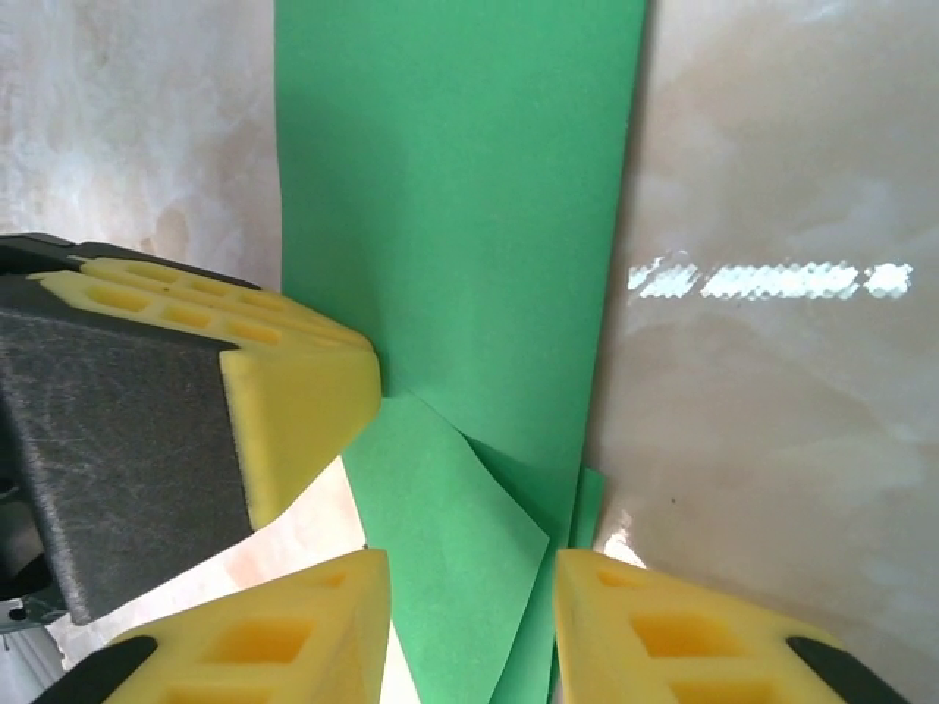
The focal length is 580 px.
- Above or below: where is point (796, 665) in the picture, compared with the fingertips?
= Below
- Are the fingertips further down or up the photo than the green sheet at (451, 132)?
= Down
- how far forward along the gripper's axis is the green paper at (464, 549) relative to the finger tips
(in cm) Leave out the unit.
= 2.6
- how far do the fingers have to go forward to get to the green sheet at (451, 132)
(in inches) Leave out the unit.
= 1.9
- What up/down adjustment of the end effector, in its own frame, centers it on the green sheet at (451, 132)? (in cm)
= 6.3 up
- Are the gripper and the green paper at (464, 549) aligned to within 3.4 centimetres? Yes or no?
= Yes
